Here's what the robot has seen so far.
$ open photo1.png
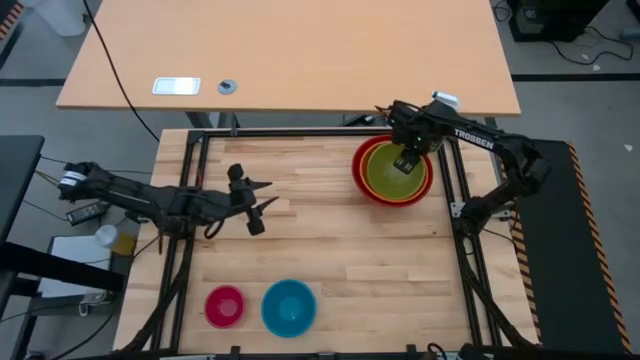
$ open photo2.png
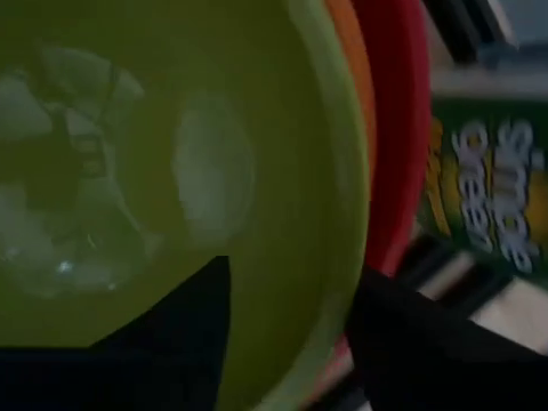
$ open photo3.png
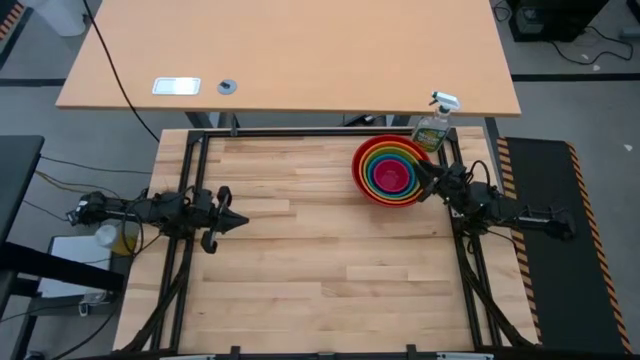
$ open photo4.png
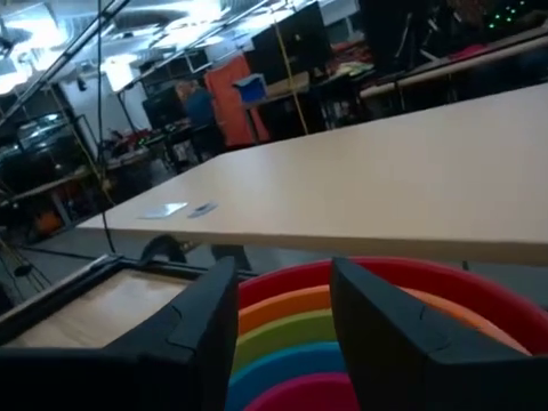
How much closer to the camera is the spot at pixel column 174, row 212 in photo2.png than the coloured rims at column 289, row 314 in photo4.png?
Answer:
122 millimeters
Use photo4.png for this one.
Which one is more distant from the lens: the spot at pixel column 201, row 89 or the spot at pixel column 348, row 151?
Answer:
The spot at pixel column 201, row 89
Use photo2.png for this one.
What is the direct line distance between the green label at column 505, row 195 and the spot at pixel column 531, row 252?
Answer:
25 millimeters
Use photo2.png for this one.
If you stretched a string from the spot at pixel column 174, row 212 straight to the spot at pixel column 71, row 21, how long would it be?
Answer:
75 millimeters
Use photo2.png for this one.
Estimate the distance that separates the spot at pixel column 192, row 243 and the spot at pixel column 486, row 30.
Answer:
203 millimeters
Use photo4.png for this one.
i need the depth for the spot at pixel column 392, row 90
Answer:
2415 millimeters
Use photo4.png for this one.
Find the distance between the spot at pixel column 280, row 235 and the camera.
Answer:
575 millimeters
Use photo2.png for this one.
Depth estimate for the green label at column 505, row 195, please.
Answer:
161 millimeters
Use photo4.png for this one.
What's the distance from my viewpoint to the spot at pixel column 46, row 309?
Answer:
667 millimeters
